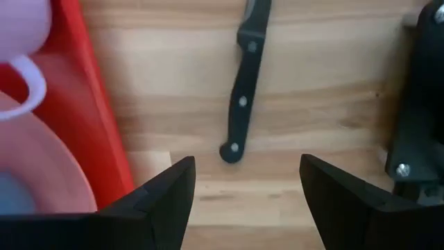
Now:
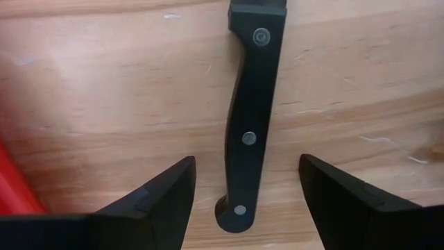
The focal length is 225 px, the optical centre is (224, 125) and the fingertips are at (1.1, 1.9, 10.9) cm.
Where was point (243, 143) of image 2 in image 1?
[239, 103]
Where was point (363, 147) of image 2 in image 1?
[309, 116]
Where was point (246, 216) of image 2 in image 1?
[238, 152]
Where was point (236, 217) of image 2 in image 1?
[232, 152]
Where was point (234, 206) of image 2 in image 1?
[231, 144]
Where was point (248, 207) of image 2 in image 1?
[239, 146]
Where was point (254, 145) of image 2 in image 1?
[245, 107]
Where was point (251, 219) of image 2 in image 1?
[241, 154]
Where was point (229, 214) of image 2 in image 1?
[227, 150]
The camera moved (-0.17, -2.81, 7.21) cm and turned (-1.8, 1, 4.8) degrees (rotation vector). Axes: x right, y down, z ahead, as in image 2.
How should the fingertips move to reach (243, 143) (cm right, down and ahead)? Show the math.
Match in image 1: (239, 103)
Lens distortion: small
With the camera's turn undone = (239, 103) rotated by (1.8, -1, -4.8) degrees = (233, 95)
Parallax in y = 95 - 143 = -48 px
Pixels from centre = 95 - 125 = -30 px
Depth = (focal length × move down - pixels from centre × move ahead) / parallax = (225 × (-2.81) - (-30) × 7.21) / (-48) = (-632.25 - (-216.3)) / (-48) = -415.95 / (-48) = 8.7 cm
Right of the camera = (x - centre x) × depth / focal length = (243 - 224) × 8.7 / 225 = 0.7 cm
Down from the camera = (y - centre y) × depth / focal length = (143 - 125) × 8.7 / 225 = 0.7 cm
Offset = (right, down, depth) - fingertips = (0.7, 0.7, 8.7) - (1.1, 1.9, 10.9) = (-0.4, -1.2, -2.2) cm
Would closing now pinch that exact spot? no
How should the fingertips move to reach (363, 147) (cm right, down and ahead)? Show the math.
Match in image 1: (309, 116)
Lens distortion: small
With the camera's turn undone = (309, 116) rotated by (1.8, -1, -4.8) degrees = (303, 102)
Parallax in x = 303 - 363 = -60 px
Pixels from centre = 303 - 224 = 79 px
Depth = (focal length × move right - pixels from centre × move ahead) / parallax = (225 × (-0.17) - 79 × 7.21) / (-60) = (-38.25 - 569.59) / (-60) = -607.84 / (-60) = 10.1 cm
Right of the camera = (x - centre x) × depth / focal length = (363 - 224) × 10.1 / 225 = 6.2 cm
Down from the camera = (y - centre y) × depth / focal length = (147 - 125) × 10.1 / 225 = 1.0 cm
Offset = (right, down, depth) - fingertips = (6.2, 1.0, 10.1) - (1.1, 1.9, 10.9) = (5.1, -0.9, -0.8) cm
Would closing now pinch that exact spot? no
